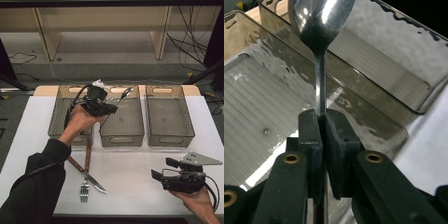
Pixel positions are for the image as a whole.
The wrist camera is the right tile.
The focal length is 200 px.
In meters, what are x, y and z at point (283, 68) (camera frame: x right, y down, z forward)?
(-0.075, -0.062, 0.279)

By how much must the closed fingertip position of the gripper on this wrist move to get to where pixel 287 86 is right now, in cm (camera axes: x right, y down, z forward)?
(-6.6, -4.6, 18.7)

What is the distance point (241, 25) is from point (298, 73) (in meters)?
0.111

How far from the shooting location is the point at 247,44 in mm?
298

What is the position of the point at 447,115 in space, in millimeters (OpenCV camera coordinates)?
(170, 5, 343)

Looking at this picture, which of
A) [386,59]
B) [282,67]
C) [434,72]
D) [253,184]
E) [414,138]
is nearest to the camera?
[253,184]

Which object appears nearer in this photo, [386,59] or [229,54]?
[229,54]

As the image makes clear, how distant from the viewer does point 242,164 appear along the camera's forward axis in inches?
8.92

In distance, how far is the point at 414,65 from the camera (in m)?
0.364

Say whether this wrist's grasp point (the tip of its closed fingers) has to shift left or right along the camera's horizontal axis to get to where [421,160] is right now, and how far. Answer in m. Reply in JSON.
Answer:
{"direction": "right", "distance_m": 0.121}

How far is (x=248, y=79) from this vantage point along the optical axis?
289 millimetres

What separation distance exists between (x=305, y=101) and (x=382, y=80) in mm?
135

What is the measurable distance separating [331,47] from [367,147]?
191mm

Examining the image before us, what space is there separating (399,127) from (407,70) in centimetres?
19.1

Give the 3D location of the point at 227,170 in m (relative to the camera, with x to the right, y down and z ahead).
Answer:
(-0.127, 0.068, 0.219)

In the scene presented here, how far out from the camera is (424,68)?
14.01 inches

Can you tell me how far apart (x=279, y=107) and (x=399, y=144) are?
16.0cm

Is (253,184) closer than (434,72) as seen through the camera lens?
Yes

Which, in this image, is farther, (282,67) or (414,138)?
(414,138)

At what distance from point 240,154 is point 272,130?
50mm

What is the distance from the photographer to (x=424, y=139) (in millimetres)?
310

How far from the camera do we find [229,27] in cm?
26.0

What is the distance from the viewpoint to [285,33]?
273 millimetres

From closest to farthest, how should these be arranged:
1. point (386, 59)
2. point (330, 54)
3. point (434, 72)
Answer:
point (330, 54) < point (434, 72) < point (386, 59)

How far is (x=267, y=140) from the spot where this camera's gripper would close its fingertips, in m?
0.160

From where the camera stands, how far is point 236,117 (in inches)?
9.98

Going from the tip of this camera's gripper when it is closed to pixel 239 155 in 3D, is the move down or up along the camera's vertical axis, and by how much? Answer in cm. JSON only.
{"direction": "down", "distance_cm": 4.6}
